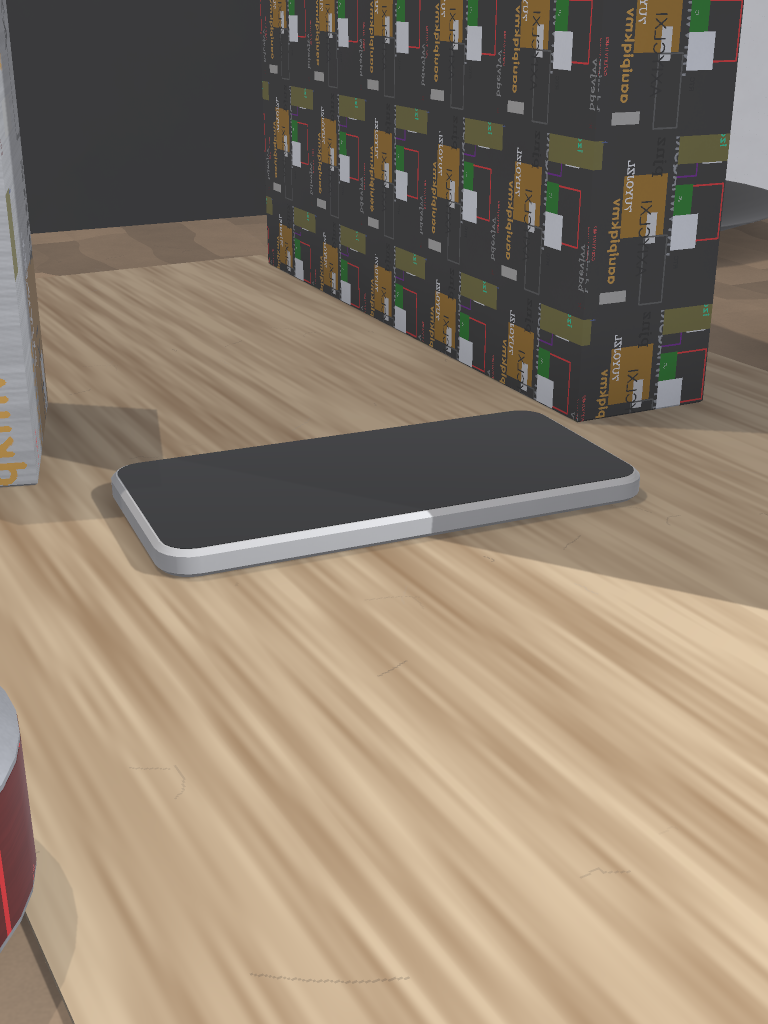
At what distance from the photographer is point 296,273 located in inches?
26.65

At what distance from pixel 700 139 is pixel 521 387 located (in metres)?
0.111

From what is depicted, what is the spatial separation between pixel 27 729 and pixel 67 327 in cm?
34.7

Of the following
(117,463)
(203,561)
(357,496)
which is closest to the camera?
(203,561)

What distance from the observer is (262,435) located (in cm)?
44.4

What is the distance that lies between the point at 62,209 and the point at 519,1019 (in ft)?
2.637

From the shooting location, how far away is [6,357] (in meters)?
0.382

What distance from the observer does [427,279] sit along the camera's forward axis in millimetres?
542

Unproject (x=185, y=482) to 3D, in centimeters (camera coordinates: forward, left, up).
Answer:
(37.9, 6.0, 0.9)

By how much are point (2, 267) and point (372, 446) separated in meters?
0.125

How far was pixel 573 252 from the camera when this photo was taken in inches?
17.33

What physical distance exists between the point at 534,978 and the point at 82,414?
31.6 centimetres

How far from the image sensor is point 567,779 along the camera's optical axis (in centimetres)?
25.2

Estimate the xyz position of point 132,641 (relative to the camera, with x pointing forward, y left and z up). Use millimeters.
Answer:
(305, 61, -31)

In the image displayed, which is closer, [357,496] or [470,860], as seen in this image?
[470,860]

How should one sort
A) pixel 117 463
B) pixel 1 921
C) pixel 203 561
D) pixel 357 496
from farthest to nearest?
pixel 117 463 > pixel 357 496 > pixel 203 561 > pixel 1 921

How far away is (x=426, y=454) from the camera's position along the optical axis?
402mm

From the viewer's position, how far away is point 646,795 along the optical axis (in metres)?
0.247

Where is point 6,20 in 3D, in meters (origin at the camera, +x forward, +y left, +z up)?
(0.420, 0.125, 0.163)

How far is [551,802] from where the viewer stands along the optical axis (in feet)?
0.804

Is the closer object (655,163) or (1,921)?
(1,921)

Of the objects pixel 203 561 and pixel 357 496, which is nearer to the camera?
pixel 203 561

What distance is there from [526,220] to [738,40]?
9.3 centimetres
